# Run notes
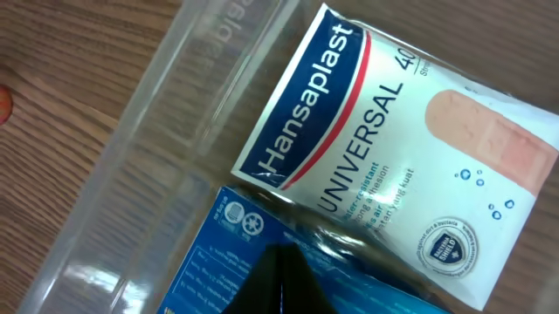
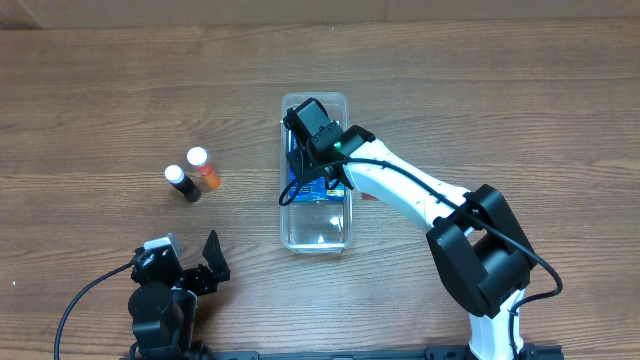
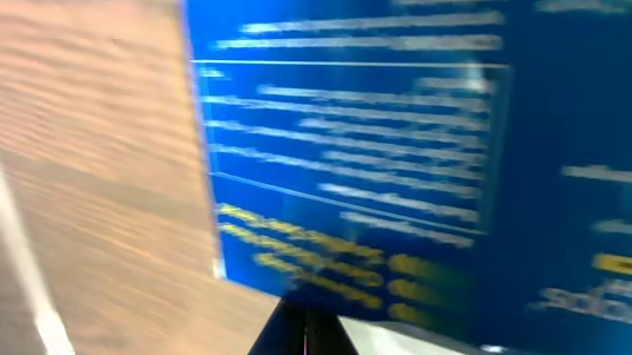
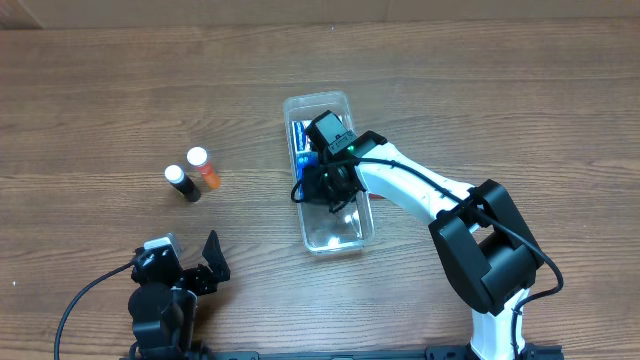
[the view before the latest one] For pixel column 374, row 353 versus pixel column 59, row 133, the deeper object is pixel column 59, row 133.
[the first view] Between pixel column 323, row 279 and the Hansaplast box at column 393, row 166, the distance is 5.0 centimeters.
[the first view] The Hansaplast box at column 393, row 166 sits 10.3 centimeters from the camera.
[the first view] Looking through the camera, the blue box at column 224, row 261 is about 11.7 centimeters away.
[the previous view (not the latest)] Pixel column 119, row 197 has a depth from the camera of 14.9 centimeters.
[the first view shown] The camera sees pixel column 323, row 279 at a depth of 10.8 centimeters.
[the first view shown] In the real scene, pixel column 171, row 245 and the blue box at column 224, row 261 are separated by 5.7 centimeters, point to point.
